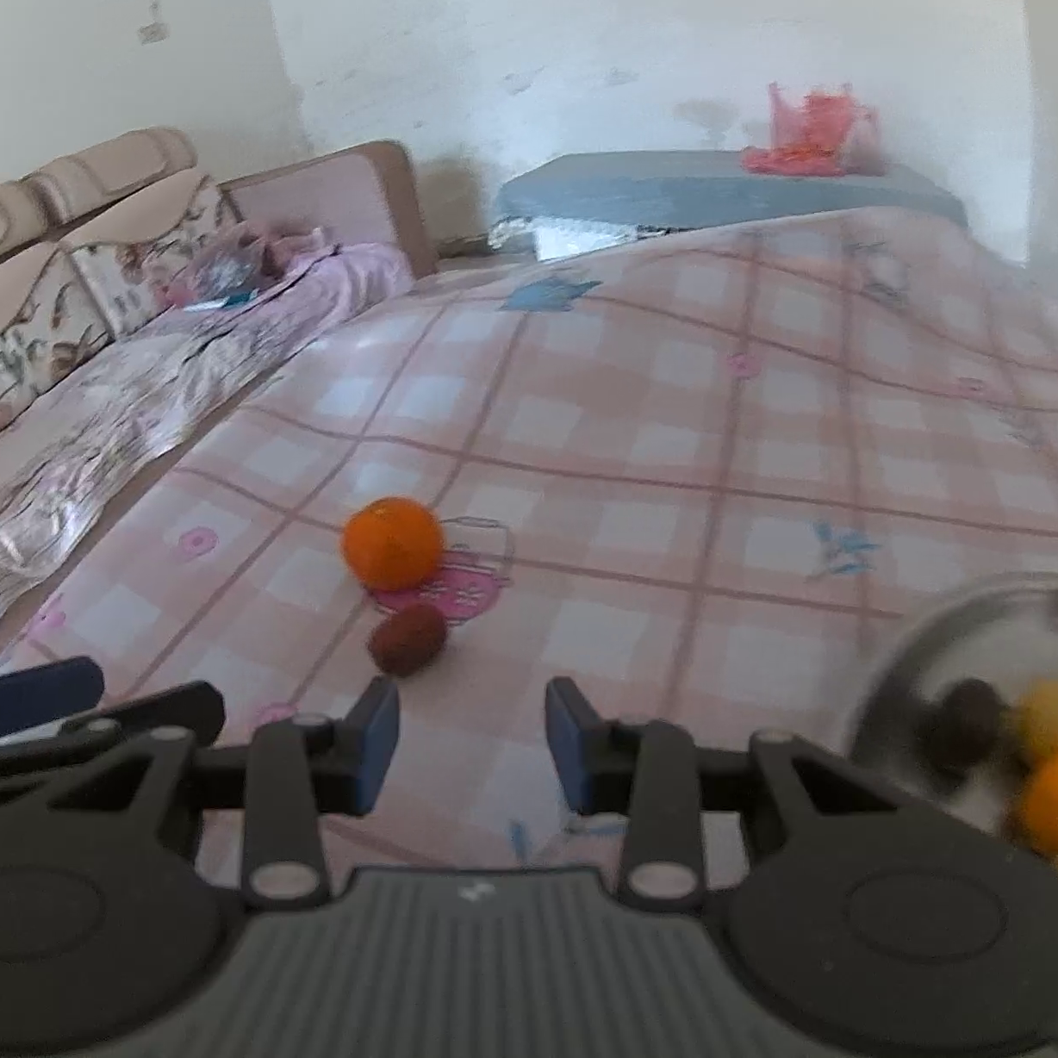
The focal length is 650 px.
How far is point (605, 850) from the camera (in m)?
0.162
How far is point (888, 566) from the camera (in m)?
0.218
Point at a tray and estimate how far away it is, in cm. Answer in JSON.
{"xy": [1004, 631], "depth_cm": 16.1}
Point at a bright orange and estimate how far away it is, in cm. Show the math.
Pixel: (391, 542)
Edges: (353, 572), (434, 516)
Apparent size = √((434 − 353)² + (572 − 516)²) = 98 px
Physical size ≈ 3.9 cm
Depth = focal length × physical size ÷ apparent size = 650 × 3.9 ÷ 98 = 25.9 cm
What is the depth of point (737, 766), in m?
0.084
